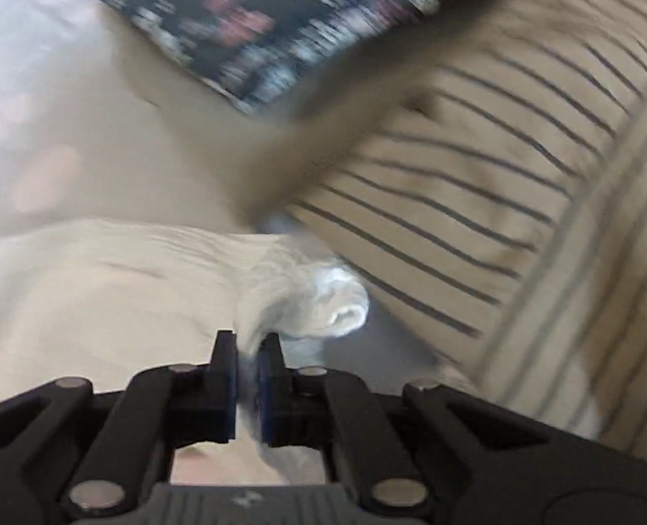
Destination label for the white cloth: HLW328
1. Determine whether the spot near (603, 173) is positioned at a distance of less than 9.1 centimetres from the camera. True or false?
False
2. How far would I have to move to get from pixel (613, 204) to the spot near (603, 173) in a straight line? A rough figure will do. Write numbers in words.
One centimetre
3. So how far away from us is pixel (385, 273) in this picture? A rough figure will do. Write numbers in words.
Seventeen centimetres
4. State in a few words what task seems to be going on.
Picking up or moving a white cloth
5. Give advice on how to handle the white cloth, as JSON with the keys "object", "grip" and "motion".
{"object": "white cloth", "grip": "pinch a fold firmly between both jaws", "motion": "lift slowly and avoid snagging or dragging it"}
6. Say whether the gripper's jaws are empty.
No, they hold white fabric
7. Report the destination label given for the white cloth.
HLW328
